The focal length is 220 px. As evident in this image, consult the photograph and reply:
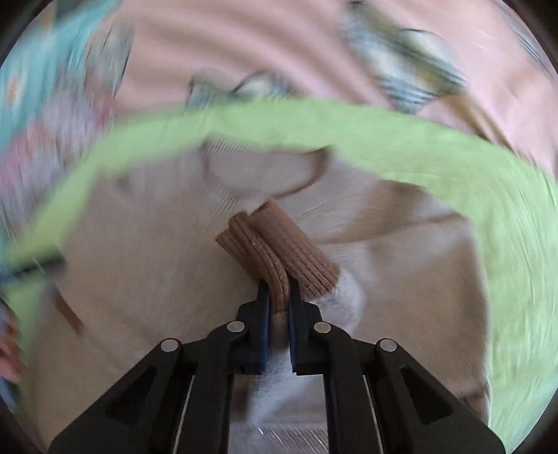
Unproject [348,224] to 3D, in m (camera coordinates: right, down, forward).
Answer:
(0.073, -0.005, 0.208)

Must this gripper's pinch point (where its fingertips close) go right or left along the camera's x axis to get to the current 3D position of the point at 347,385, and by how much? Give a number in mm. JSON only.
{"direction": "right", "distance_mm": 20}

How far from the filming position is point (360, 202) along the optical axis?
22.0 centimetres

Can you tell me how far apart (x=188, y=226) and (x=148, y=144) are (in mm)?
259

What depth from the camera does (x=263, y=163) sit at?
265mm

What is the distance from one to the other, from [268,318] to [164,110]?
0.460 m

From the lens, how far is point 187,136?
0.341 metres

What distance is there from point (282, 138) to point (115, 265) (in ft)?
0.928

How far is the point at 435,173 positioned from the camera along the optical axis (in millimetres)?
234

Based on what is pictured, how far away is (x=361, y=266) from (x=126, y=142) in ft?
1.703

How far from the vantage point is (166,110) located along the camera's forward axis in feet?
1.173

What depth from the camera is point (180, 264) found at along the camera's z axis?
0.192 m

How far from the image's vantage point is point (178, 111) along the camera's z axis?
364 mm

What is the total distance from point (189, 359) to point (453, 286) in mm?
208

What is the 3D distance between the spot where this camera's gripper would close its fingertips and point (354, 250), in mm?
92

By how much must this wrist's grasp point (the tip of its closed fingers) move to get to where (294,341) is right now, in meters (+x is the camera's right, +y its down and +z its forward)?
(0.006, 0.006, -0.056)

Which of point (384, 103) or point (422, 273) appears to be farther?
point (384, 103)

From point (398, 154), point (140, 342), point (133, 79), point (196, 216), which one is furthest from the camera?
point (133, 79)

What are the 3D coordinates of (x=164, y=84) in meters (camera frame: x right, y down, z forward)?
(-0.221, -0.287, 0.308)

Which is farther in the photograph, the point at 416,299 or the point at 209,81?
the point at 209,81

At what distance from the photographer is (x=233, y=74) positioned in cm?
29.0

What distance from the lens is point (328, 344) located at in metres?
0.067

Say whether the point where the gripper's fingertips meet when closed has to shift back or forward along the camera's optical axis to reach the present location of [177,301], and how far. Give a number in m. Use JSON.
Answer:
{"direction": "forward", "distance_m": 0.040}

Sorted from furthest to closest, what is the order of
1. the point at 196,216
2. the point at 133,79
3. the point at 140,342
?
the point at 133,79
the point at 196,216
the point at 140,342

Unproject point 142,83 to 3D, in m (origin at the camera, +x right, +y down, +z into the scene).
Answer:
(-0.282, -0.306, 0.305)

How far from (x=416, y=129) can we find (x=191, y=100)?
1.359ft

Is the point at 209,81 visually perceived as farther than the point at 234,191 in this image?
Yes
